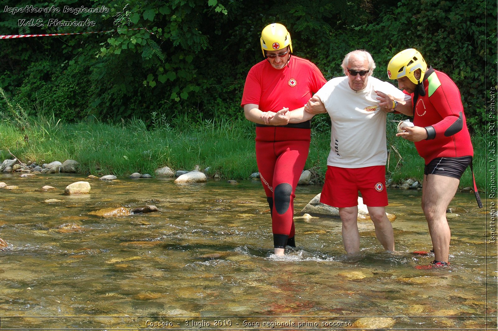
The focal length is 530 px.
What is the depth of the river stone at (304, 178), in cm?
955.5
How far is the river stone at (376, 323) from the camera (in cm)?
319.1
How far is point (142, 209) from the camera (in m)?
6.87
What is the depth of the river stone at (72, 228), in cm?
579.3
